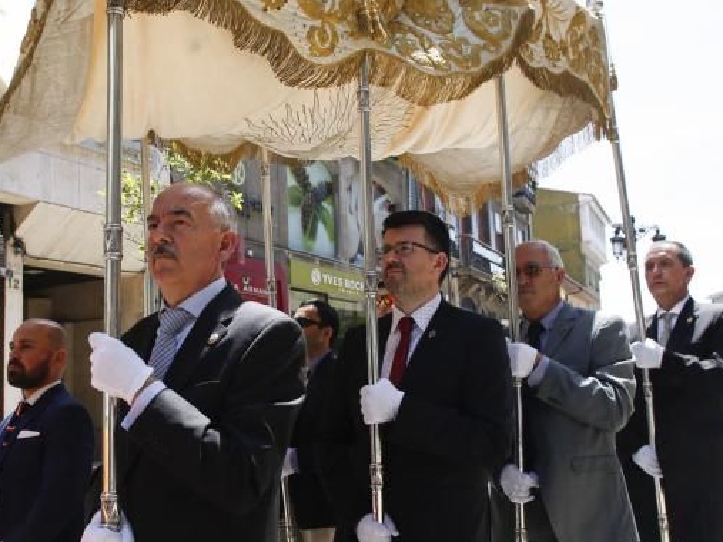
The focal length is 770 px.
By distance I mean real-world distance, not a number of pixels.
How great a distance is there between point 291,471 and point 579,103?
2707 mm

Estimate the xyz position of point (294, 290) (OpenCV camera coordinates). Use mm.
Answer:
(-1649, 470, 18527)

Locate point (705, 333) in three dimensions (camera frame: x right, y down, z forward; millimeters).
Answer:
(1744, 329, 4243)

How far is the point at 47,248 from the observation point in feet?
41.2

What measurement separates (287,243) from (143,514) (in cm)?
1691

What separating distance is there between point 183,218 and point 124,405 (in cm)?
62

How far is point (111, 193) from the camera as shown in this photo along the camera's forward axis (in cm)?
241

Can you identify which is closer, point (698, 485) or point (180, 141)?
point (698, 485)

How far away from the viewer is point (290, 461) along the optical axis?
13.2 ft

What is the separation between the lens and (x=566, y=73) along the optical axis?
4161mm

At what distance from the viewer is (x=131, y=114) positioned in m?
3.88

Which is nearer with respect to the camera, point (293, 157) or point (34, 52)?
point (34, 52)

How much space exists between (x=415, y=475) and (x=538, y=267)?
1.33m

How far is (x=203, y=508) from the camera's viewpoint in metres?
2.03

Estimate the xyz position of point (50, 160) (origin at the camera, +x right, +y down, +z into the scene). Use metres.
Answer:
(-5.04, -1.80, 12.09)

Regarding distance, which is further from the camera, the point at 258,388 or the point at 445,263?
the point at 445,263

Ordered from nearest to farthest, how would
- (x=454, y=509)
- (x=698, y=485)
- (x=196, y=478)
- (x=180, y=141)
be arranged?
(x=196, y=478) → (x=454, y=509) → (x=698, y=485) → (x=180, y=141)

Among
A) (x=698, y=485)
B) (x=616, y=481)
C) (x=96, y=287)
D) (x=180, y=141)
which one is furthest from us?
(x=96, y=287)

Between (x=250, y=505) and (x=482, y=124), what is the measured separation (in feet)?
10.9

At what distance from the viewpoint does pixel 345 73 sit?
3243 mm

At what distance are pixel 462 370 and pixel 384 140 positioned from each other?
2156 mm

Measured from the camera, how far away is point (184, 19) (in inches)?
131

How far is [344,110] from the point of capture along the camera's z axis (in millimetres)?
4462
